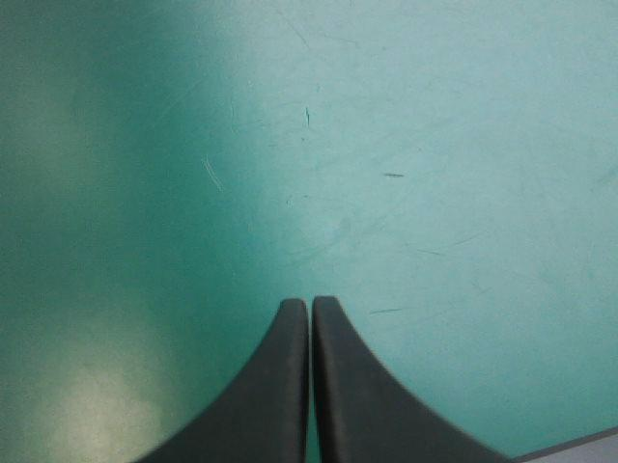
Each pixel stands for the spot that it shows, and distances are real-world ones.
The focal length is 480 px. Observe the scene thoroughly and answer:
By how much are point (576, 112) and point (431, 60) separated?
0.243ft

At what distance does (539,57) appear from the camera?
0.791 feet

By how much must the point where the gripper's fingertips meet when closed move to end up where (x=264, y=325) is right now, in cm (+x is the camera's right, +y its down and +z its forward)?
(-1.9, 2.0, 8.8)

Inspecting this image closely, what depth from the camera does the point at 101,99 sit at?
0.778 feet

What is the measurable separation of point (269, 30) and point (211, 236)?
0.11 metres

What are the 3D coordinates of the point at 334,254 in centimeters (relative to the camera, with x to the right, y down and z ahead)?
(1.3, 2.1, 21.6)

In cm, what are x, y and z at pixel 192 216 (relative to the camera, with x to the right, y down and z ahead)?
(-5.2, 0.4, 22.1)

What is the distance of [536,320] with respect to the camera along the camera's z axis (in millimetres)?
207

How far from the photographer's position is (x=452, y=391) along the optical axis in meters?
0.20

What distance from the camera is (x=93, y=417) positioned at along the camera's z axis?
0.20 meters

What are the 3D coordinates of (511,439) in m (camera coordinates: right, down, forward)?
(0.083, 0.094, 0.195)

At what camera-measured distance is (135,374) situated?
0.668 feet

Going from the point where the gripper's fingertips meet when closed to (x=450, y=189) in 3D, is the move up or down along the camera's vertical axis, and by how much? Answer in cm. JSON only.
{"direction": "up", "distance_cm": 4.0}

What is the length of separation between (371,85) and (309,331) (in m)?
0.16

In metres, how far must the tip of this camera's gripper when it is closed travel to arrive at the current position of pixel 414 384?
0.10

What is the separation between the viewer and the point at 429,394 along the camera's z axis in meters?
0.20

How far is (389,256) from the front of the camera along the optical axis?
21.5 cm

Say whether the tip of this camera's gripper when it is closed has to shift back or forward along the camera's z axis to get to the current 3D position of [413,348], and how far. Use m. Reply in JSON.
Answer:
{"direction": "forward", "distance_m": 0.085}

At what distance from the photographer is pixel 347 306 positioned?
210 millimetres

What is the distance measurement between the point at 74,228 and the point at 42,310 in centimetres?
3.8

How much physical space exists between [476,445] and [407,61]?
210mm

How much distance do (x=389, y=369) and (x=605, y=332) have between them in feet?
0.31
